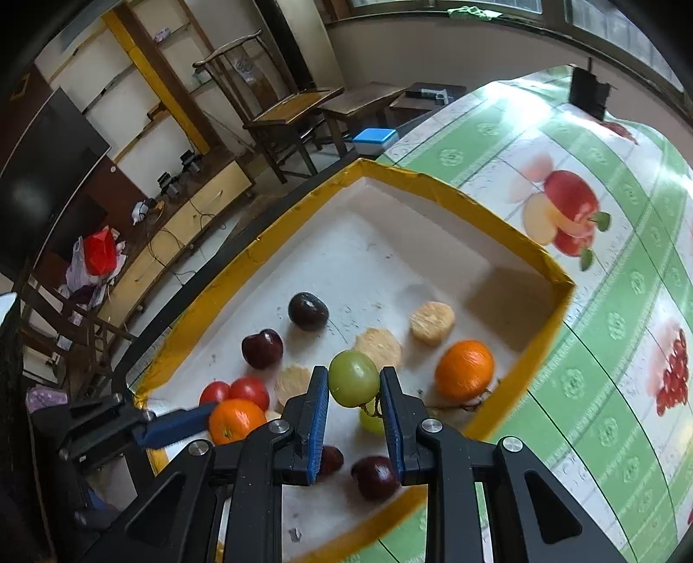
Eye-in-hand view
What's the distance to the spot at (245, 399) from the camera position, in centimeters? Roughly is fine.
It's 16 centimeters away.
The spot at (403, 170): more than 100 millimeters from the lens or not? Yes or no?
yes
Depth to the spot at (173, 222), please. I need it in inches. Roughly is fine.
I'd say 50 inches.
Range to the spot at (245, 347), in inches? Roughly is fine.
7 inches, roughly.
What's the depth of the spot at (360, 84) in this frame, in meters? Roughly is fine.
The depth is 1.25 meters.
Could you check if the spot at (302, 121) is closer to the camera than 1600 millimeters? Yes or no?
yes
